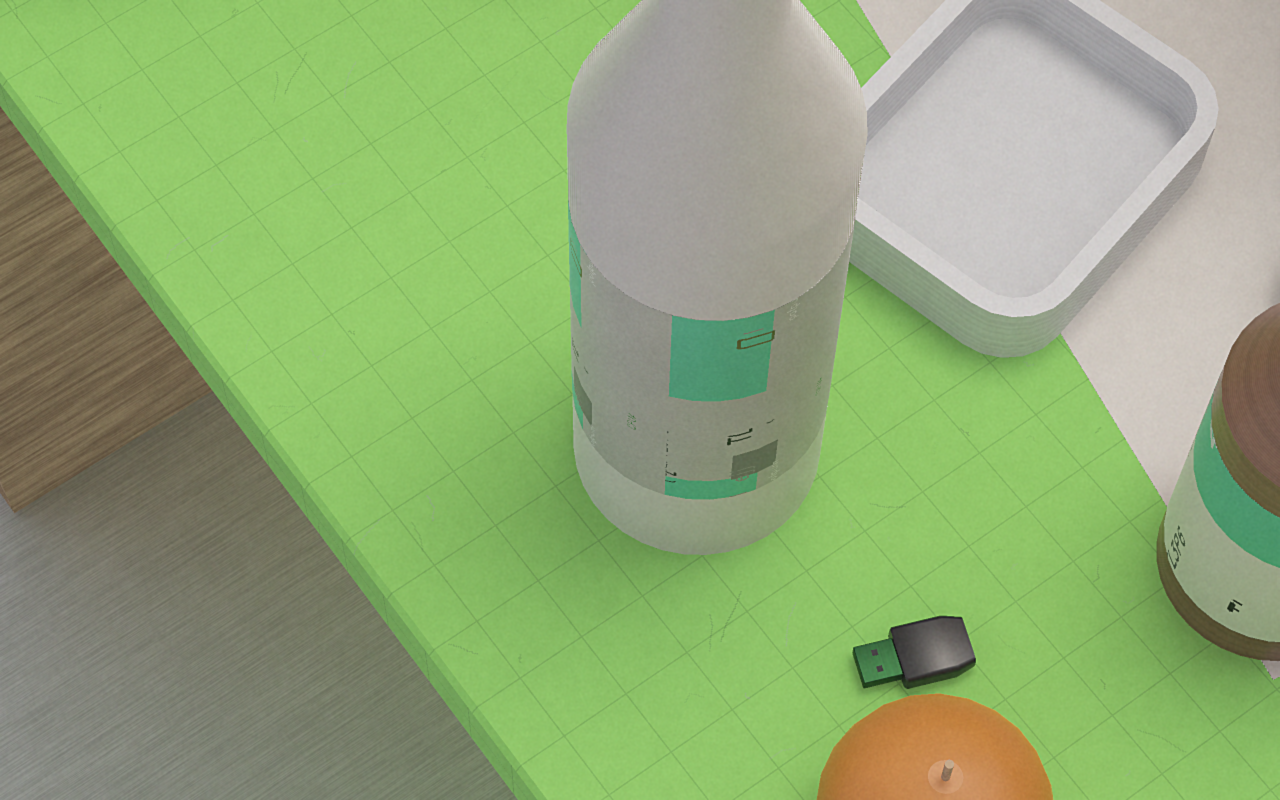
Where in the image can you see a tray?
(1022,163)

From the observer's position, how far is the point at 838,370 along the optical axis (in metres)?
0.936

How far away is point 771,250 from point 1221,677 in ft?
0.770

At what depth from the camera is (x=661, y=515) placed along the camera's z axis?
2.905ft

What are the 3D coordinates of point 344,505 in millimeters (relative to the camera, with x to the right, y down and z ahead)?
(-90, 32, 913)

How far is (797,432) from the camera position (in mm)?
856

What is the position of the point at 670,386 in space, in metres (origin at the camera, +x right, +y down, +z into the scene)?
(0.008, -0.004, 0.809)

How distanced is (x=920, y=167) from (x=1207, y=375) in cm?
11.3

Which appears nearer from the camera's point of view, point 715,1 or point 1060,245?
point 715,1

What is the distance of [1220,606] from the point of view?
87.4 cm

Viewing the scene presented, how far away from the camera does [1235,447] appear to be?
80.7 cm

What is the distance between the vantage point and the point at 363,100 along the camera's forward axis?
978mm

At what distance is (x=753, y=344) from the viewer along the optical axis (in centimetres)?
78.8

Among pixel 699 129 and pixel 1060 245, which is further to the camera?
pixel 1060 245

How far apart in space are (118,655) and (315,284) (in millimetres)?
755

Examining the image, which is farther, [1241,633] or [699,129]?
[1241,633]

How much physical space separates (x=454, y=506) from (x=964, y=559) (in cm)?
15.5

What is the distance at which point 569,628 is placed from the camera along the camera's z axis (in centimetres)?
89.6
